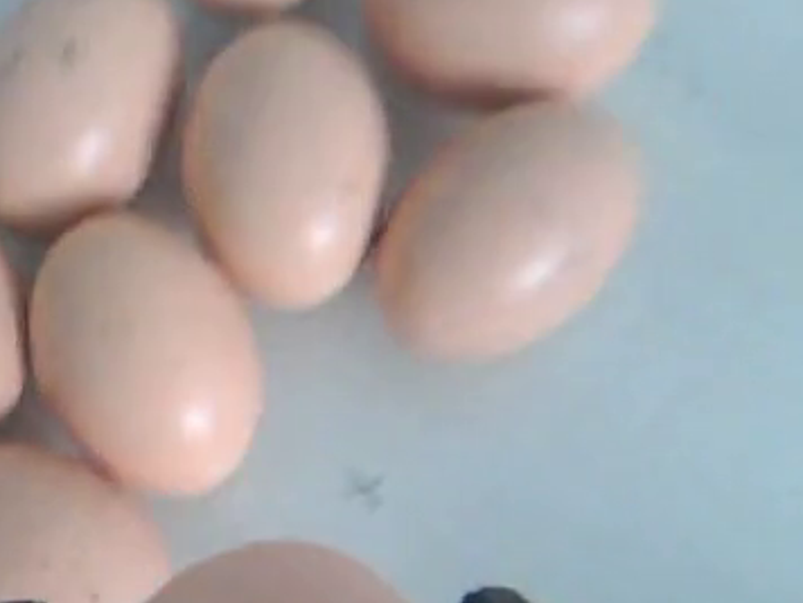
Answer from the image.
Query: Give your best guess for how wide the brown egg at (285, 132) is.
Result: Around 3.9 centimeters across.
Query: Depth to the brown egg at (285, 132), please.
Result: Close to 21.3 centimeters.
